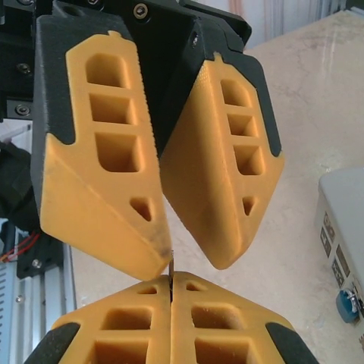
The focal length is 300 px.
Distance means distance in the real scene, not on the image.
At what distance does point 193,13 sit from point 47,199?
0.09m

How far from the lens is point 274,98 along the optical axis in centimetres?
55.7

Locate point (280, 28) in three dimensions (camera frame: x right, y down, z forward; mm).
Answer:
(245, -384, 749)

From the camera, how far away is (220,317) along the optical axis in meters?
0.07

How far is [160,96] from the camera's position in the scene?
0.13m

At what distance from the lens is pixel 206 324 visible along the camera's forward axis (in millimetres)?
74

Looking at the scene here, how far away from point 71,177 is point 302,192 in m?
0.40

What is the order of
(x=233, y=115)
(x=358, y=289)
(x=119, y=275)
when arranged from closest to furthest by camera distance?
(x=233, y=115), (x=358, y=289), (x=119, y=275)

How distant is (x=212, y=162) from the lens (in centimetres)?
9.5

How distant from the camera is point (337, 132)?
470 millimetres

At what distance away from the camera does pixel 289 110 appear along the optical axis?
1.731ft

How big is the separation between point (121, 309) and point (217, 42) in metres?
0.09

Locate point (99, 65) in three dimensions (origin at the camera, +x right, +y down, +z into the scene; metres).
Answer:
(-0.022, -0.031, 0.079)

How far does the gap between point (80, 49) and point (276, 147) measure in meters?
0.07

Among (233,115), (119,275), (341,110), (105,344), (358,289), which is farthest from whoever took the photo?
(341,110)

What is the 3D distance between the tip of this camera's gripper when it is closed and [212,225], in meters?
0.02

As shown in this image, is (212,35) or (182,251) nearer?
(212,35)

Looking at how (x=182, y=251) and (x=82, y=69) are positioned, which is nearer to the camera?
(x=82, y=69)

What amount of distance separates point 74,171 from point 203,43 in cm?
6.5

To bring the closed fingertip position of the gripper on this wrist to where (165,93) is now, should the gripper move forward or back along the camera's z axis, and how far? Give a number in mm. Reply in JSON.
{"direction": "forward", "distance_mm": 33}

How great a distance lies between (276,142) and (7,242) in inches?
19.89

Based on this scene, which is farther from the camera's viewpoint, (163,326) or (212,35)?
(212,35)

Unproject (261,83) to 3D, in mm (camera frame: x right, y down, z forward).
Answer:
(29, -35, 108)

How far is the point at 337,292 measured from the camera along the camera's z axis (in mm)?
328

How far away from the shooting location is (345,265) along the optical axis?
296mm

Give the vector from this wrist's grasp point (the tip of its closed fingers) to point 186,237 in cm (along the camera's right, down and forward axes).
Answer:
(0.8, 4.3, 32.0)

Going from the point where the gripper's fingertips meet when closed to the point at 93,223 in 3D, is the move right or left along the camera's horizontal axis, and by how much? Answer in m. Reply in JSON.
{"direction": "left", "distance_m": 0.019}
